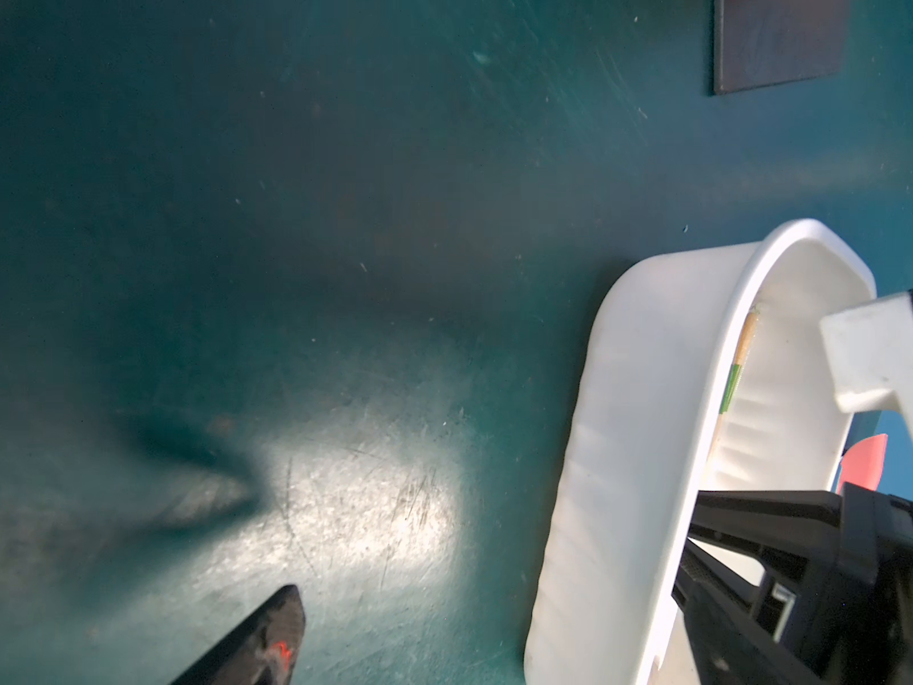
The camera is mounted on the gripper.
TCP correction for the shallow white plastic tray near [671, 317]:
2.3 in to the right / 1.6 in up
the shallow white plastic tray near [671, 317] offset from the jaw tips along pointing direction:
2.2 in
